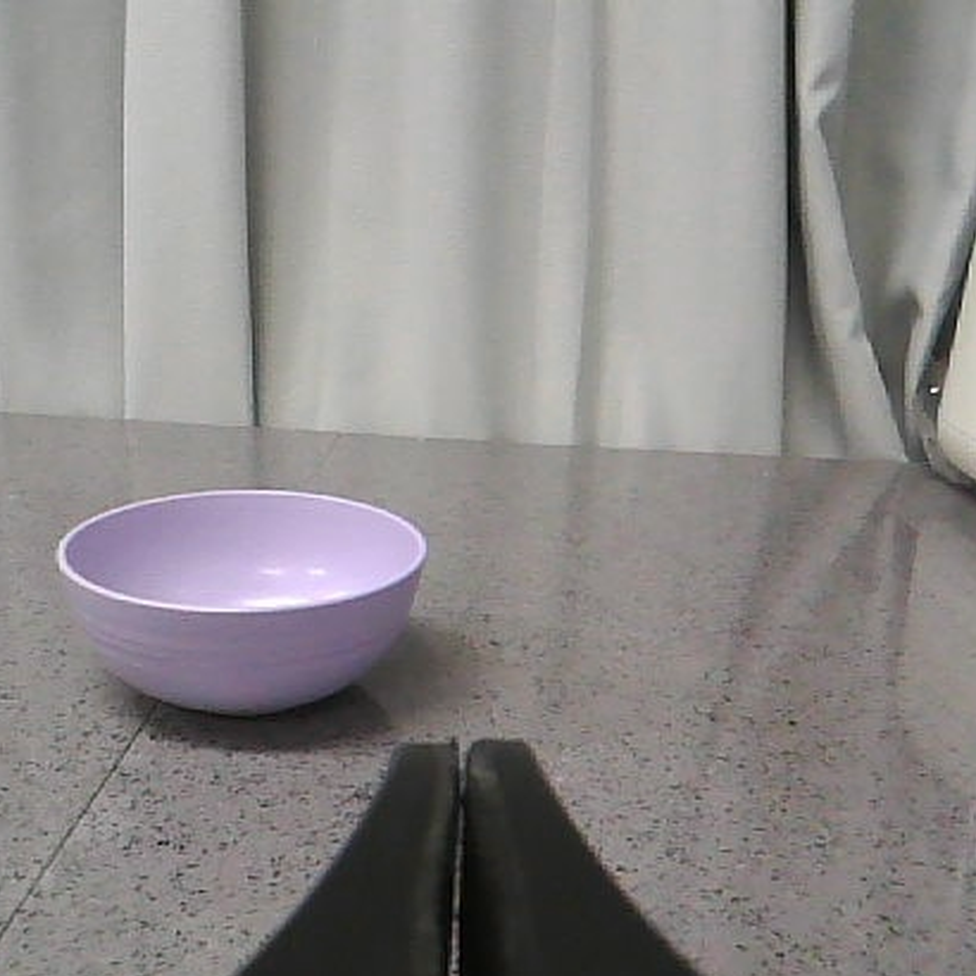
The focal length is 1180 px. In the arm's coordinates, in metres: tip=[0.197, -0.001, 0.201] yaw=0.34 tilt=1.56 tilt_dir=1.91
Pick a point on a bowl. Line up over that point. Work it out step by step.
Bowl: at (267, 560)
Going straight down, the gripper lands: below the image
Offset right in the image ≈ -0.075 m
Offset up in the image ≈ 0.362 m
Image right, in the arm's axes = (cos(yaw), sin(yaw)) = (cos(0.34), sin(0.34)) = (0.943, 0.333)
Image up, in the arm's axes = (-sin(yaw), cos(yaw)) = (-0.333, 0.943)
Move = offset right · image right + offset up · image up = -0.075 · (0.943, 0.333) + 0.362 · (-0.333, 0.943) = (-0.191, 0.316) m
Goal = tip + move = (0.197, -0.001) + (-0.191, 0.316) = (0.006, 0.315) m
Length of the move = √((-0.191)² + 0.316²) = 0.369 m
Lined up to begin with (within 0.02 m)? 0.369 ≥ 0.02, so no
